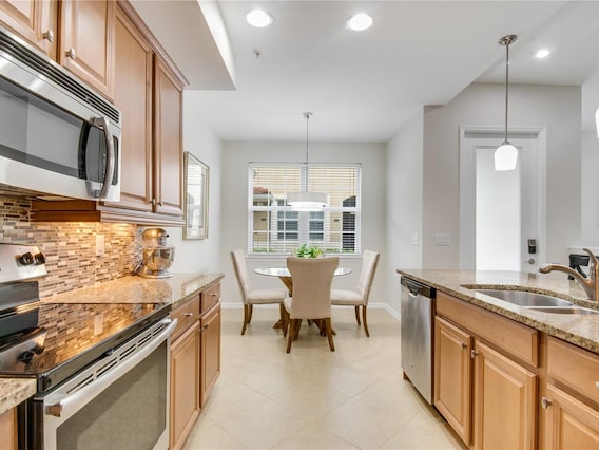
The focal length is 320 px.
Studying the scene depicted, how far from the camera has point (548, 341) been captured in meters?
1.13

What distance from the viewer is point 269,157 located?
5029mm

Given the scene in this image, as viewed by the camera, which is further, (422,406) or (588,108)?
(588,108)

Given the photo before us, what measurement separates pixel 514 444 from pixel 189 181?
3.30m

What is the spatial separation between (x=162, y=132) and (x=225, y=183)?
2.98 metres

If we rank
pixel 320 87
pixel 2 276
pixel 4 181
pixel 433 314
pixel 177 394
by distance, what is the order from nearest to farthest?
1. pixel 4 181
2. pixel 2 276
3. pixel 177 394
4. pixel 433 314
5. pixel 320 87

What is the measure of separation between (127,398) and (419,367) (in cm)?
187

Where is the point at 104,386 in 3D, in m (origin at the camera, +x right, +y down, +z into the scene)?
(-0.57, 0.47, 0.92)

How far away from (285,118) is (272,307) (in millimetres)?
2762

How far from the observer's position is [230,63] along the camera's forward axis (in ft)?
7.55

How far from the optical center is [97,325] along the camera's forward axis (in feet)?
3.54

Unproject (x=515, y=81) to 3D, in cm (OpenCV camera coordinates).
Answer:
(236, -156, 344)

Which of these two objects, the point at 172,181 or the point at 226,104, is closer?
the point at 172,181

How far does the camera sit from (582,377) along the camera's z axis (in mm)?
987

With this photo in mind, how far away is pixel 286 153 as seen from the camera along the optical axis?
5.03 meters

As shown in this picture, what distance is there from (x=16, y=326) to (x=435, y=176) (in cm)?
360

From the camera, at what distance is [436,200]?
139 inches

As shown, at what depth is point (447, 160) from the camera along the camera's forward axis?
3.53 meters

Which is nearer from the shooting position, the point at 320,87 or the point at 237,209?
the point at 320,87

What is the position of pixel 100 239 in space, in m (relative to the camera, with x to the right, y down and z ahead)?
(-1.17, 0.08, 1.87)

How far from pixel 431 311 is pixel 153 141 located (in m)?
2.05

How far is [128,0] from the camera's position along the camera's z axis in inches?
60.2

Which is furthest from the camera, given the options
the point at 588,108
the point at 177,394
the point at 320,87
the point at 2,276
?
the point at 588,108
